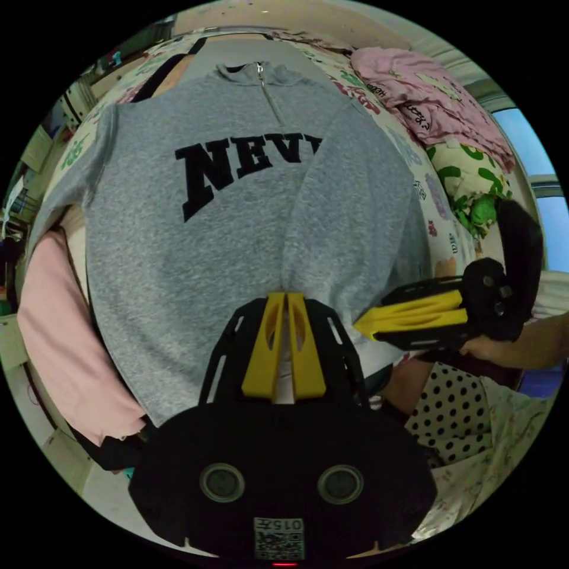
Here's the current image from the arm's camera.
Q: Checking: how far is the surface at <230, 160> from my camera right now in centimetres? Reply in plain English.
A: Roughly 21.4 centimeters from the viewpoint.
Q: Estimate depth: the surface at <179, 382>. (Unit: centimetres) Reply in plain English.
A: That's 19.5 centimeters.
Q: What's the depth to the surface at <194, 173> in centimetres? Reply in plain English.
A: Maybe 20.0 centimeters.
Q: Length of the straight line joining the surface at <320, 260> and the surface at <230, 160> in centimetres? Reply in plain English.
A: They're about 22.5 centimeters apart.
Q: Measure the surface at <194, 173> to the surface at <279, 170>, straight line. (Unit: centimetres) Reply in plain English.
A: My estimate is 14.0 centimeters.
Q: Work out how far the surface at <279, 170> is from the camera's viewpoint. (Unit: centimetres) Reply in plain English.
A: About 23.6 centimeters.
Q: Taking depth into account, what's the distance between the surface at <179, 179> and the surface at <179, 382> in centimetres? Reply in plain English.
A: About 31.0 centimeters apart.
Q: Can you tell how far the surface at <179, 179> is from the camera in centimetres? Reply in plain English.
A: I'd say 19.5 centimeters.
